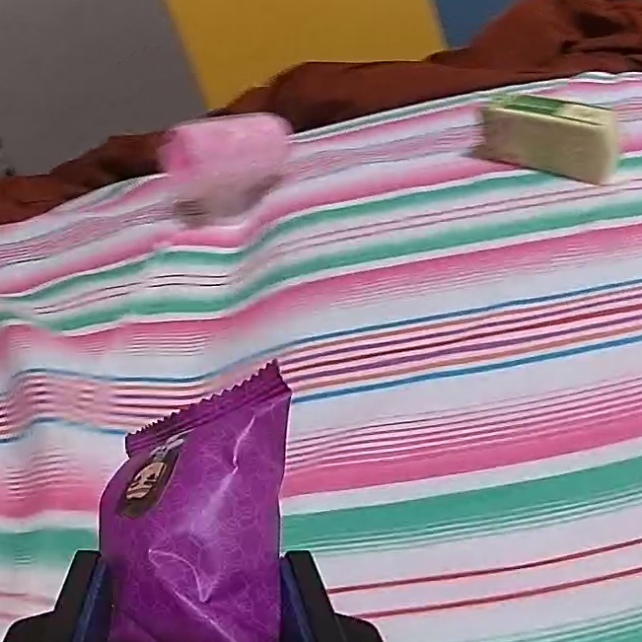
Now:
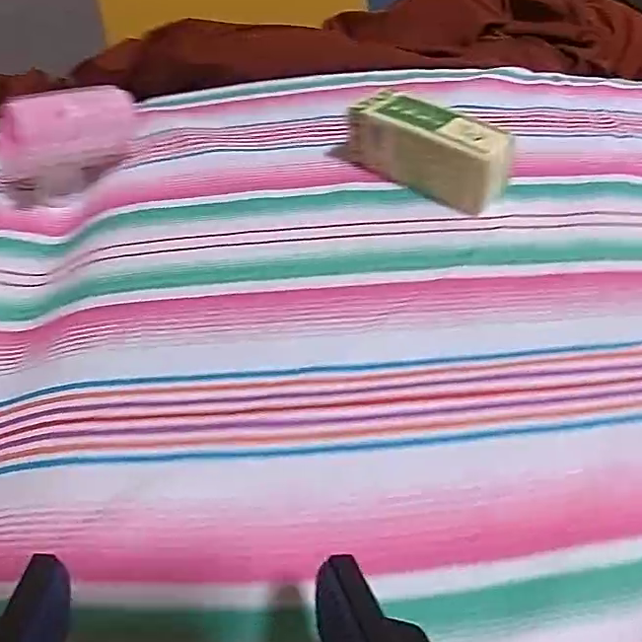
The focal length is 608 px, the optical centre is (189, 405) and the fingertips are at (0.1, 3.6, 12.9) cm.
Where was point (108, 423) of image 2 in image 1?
[331, 366]
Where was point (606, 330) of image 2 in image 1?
out of view
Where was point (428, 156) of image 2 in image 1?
[552, 138]
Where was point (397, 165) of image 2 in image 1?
[525, 152]
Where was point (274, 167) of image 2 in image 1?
[419, 169]
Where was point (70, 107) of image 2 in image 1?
[234, 130]
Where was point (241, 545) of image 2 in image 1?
[472, 439]
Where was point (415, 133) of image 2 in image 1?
[539, 119]
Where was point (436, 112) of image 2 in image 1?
[551, 103]
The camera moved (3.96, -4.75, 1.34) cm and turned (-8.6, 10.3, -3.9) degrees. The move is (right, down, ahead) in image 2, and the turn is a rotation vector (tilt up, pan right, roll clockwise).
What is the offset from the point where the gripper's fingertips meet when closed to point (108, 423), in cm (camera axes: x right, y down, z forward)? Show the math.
In image 1: (331, 366)
Lens distortion: small
With the camera's turn undone = (331, 366) rotated by (8.6, -10.3, 3.9) degrees = (226, 281)
Parallax in y = 281 - 423 = -142 px
Pixels from centre = 281 - 405 = -124 px
Depth = (focal length · move down - pixels from centre · move ahead) / parallax = (608 · (-4.75) - (-124) · 1.34) / (-142) = (-2888 - (-166.16)) / (-142) = -2721.84 / (-142) = 19.2 cm
Right of the camera = (x - centre x) · depth / focal length = (108 - 189) · 19.2 / 608 = -2.6 cm
Down from the camera = (y - centre y) · depth / focal length = (423 - 405) · 19.2 / 608 = 0.6 cm
From the fingertips = (right, down, depth) - fingertips = (-2.6, 0.6, 19.2) - (0.1, 3.6, 12.9) = (-2.7, -3.0, 6.3) cm
If I closed now, would that point be between the fingertips? no
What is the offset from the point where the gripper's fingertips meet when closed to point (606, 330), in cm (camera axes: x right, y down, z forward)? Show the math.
In image 1: out of view, so can't triangulate
Depth ≈ 17.5 cm
Right of the camera ≈ 14.6 cm
Down from the camera ≈ -2.6 cm
From the fingertips = (right, down, depth) - fingertips = (14.6, -2.6, 17.5) - (0.1, 3.6, 12.9) = (14.5, -6.2, 4.6) cm
If I closed now, would that point be between the fingertips? no
